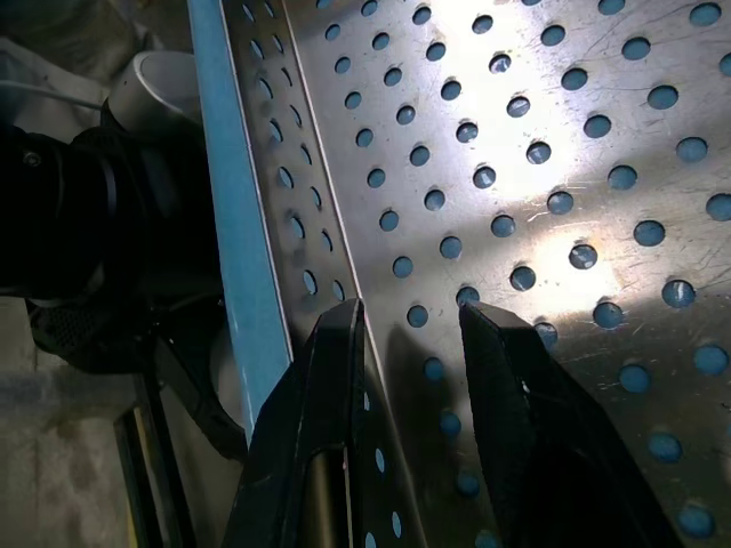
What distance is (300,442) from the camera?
62 mm

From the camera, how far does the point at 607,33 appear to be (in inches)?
4.92

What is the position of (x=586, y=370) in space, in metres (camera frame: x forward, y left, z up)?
(0.112, -0.057, -0.024)

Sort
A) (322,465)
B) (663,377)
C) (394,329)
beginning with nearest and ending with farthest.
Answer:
(322,465) < (663,377) < (394,329)

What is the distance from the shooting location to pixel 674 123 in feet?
0.381

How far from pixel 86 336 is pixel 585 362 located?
25.5cm

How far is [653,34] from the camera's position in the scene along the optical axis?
0.120 metres

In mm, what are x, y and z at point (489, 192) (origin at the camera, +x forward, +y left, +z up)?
(135, -39, 25)

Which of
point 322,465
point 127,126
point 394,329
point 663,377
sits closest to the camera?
point 322,465

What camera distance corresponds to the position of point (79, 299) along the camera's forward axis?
23.9 cm

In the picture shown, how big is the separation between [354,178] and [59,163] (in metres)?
0.152

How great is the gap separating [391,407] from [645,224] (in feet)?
0.276

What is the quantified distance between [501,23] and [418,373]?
4.38 inches

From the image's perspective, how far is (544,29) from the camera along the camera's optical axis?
0.133 m

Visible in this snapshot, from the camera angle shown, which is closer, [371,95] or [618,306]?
[618,306]

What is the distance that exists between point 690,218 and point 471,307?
0.206ft

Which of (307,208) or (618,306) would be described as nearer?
(618,306)

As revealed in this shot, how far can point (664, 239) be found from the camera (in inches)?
4.49

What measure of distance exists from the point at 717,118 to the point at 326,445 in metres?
0.125

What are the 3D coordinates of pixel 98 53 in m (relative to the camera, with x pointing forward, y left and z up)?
(0.859, 0.498, 0.427)

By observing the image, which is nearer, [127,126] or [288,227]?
[288,227]

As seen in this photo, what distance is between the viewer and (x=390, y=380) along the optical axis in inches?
5.17

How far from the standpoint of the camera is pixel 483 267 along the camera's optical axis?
126mm
